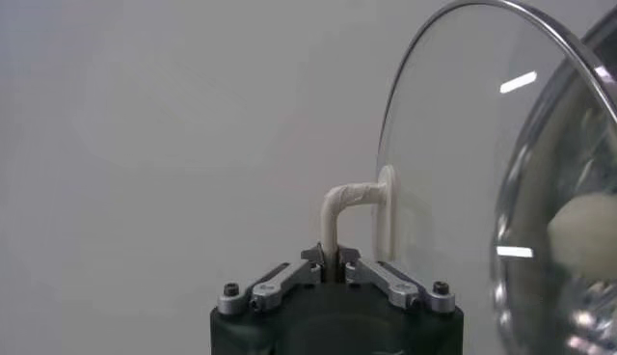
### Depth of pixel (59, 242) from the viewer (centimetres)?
59.5

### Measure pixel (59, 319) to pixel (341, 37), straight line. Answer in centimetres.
73.9

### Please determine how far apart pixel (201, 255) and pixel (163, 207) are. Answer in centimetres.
11.7

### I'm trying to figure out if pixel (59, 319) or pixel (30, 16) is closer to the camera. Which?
pixel (59, 319)

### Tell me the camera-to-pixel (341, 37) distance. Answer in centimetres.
61.5

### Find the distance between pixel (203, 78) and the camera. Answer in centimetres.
62.8

